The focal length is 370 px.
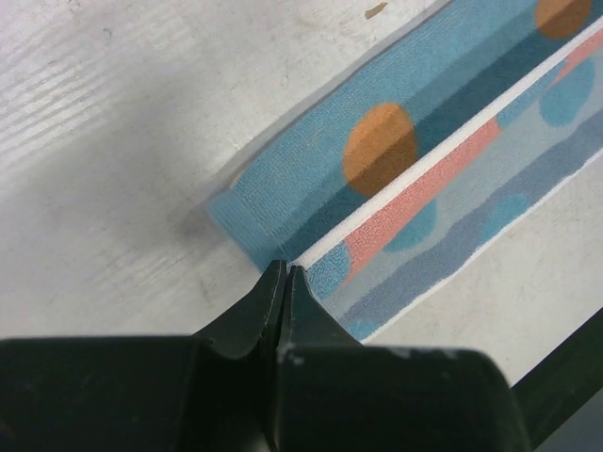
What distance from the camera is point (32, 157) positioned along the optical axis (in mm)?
140

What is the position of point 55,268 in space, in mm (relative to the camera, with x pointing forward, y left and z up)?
(157, 105, -17)

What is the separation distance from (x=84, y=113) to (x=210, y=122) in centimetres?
4.8

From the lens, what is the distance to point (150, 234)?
168 millimetres

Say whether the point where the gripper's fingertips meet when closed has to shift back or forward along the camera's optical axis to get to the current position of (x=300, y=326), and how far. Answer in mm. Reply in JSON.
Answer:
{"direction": "back", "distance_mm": 65}

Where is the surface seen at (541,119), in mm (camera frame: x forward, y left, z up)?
(230, -152, 70)

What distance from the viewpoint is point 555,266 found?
0.301 metres

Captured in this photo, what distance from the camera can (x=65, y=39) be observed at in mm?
132

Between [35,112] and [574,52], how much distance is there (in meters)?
0.278

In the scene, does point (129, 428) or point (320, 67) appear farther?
point (320, 67)

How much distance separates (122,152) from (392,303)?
0.174 metres

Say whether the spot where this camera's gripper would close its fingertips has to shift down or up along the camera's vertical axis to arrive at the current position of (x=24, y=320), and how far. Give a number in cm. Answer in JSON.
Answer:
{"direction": "down", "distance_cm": 2.2}

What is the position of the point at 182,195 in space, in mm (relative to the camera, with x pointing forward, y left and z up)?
(167, 53, 16)

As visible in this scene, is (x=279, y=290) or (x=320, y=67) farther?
(x=320, y=67)

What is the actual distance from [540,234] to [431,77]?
0.165 m

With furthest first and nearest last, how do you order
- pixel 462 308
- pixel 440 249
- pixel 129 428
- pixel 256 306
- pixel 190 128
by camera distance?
pixel 462 308, pixel 440 249, pixel 190 128, pixel 256 306, pixel 129 428

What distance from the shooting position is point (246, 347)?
7.0cm

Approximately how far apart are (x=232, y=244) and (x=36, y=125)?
0.305 feet

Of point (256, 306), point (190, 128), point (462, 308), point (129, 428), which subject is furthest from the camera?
point (462, 308)

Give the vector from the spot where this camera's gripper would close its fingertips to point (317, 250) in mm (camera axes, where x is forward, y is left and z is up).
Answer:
(20, -13, 8)

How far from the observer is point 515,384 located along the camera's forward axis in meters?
0.345

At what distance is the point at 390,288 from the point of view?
0.230m

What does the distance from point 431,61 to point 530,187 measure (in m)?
0.122

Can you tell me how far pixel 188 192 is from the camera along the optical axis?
16.8 cm

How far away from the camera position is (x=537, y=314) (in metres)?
0.316

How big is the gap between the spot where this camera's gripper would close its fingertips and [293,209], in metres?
0.046

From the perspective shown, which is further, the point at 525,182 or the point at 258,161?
the point at 525,182
